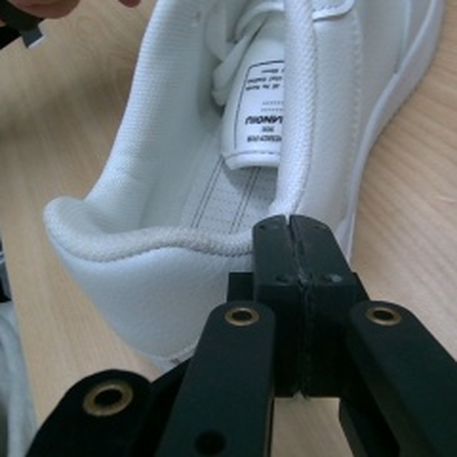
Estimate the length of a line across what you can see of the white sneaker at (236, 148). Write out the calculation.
Actual span ≈ 10.8 cm
Opposite edges: (132, 92), (355, 212)
Apparent span = √((355 − 132)² + (212 − 92)²) = 253 px
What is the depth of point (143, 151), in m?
0.179
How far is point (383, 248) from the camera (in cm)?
17.6
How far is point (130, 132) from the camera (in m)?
0.177
